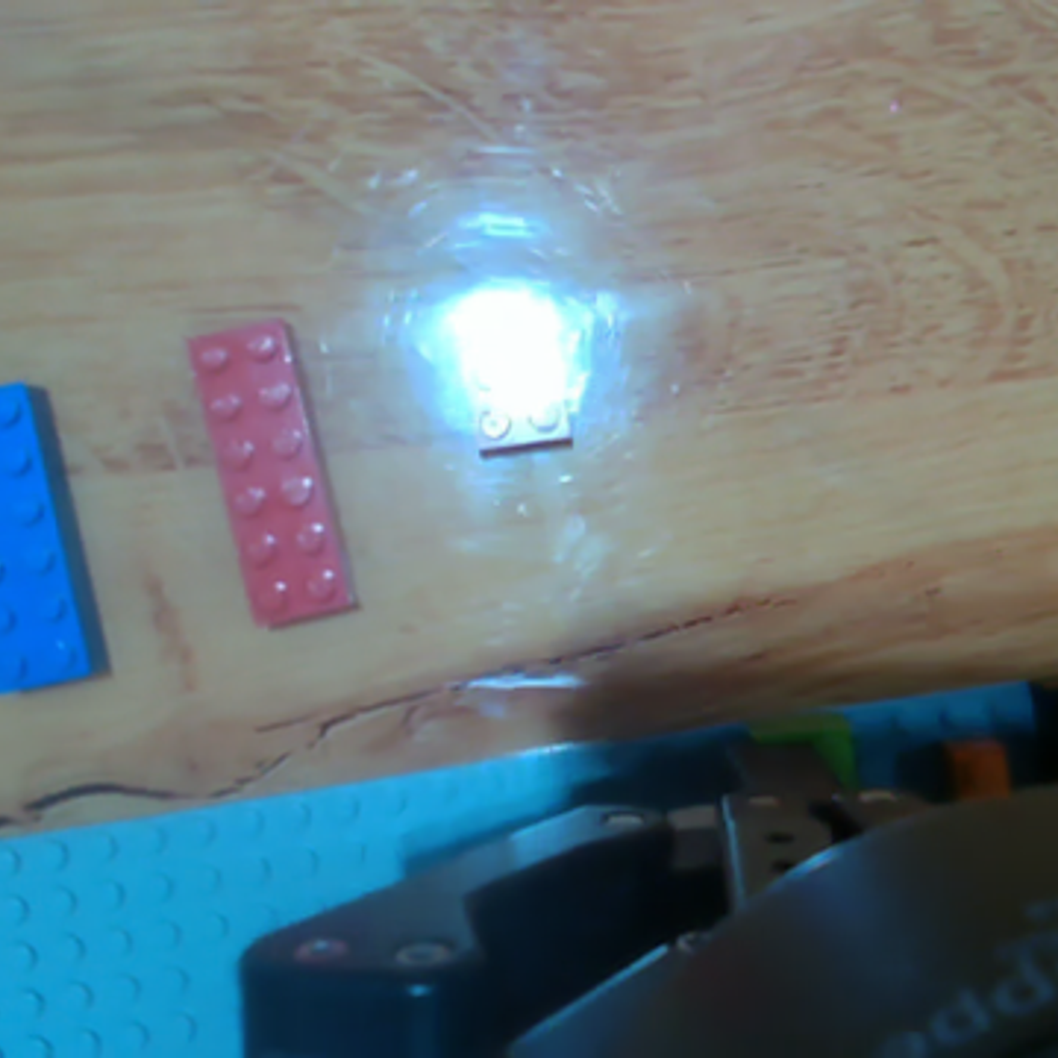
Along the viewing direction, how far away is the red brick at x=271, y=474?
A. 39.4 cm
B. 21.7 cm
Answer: B. 21.7 cm
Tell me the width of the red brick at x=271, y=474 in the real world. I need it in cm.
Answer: 1.7 cm
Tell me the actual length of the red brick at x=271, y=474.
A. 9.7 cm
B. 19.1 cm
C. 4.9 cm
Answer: C. 4.9 cm
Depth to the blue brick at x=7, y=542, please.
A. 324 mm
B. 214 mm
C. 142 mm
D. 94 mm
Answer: B. 214 mm
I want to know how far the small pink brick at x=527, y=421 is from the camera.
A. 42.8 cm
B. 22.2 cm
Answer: B. 22.2 cm
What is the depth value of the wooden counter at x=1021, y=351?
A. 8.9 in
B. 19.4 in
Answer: A. 8.9 in
